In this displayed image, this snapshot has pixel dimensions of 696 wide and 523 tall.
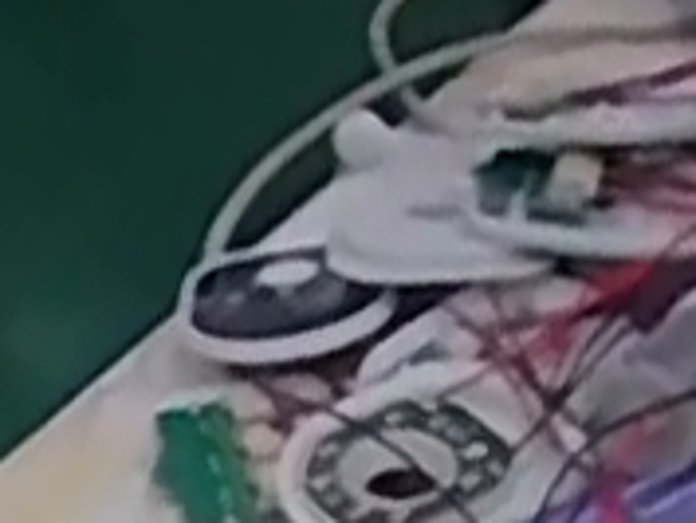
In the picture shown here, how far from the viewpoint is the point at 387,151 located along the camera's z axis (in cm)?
58.1

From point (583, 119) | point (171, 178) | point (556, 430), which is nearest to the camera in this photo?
point (556, 430)

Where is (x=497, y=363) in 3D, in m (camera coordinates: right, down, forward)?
(0.030, 0.021, 0.469)

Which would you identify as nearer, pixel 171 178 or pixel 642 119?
pixel 642 119

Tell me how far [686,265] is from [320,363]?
81 mm

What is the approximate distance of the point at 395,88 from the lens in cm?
59.5

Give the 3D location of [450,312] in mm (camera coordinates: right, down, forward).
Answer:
(22, 11, 487)

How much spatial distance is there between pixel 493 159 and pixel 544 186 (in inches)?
1.30

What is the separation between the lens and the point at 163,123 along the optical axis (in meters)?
0.78

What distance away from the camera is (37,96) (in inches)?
32.06

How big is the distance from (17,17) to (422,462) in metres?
0.40

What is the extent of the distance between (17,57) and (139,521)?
0.38m

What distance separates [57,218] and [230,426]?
378mm

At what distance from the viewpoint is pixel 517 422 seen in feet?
1.49

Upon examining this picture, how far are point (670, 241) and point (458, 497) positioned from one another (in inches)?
3.63

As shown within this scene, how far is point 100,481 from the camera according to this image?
47.4cm

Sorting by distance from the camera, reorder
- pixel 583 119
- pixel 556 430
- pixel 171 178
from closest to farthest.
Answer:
1. pixel 556 430
2. pixel 583 119
3. pixel 171 178

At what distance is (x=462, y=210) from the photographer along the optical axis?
51.3 cm

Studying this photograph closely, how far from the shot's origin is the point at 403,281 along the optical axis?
1.612 feet

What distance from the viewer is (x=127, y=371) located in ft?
1.70

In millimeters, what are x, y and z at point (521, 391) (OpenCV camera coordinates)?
(35, 26, 464)
